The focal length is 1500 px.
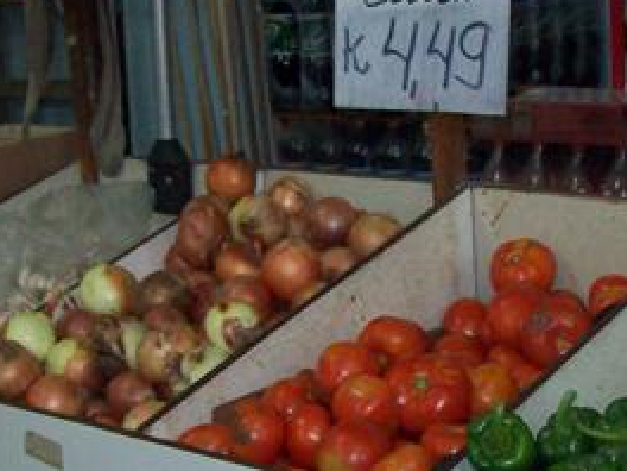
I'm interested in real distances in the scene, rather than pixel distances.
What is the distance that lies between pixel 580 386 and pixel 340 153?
3851mm

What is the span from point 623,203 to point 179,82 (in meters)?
3.95

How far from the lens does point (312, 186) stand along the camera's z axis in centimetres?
278

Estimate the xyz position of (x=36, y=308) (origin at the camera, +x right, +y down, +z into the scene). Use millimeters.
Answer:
(-477, 127, 2639)

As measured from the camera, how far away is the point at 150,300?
2.49 metres

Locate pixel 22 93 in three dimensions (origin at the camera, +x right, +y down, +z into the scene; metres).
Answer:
(-1.29, -0.62, 6.87)

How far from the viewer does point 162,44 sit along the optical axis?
2.79 meters

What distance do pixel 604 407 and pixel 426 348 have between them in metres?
0.36

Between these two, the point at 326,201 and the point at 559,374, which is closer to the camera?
the point at 559,374

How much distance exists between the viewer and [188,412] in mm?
2008

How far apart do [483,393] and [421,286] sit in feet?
1.39

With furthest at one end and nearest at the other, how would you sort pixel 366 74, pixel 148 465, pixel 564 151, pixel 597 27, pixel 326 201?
pixel 597 27, pixel 564 151, pixel 326 201, pixel 366 74, pixel 148 465

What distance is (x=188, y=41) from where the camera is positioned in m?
6.31

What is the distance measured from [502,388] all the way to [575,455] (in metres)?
0.29

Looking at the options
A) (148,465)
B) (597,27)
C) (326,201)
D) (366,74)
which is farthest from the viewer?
(597,27)

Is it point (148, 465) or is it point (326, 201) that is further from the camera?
point (326, 201)

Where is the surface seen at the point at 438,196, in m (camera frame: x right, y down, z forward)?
(0.20, -0.06, 2.45)

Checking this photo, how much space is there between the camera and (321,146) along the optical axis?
5756mm

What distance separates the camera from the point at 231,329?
7.68 ft

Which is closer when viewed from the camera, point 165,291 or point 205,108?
point 165,291

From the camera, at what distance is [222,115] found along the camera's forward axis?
243 inches

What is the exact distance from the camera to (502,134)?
4.25 meters

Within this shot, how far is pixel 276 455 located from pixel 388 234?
2.13ft
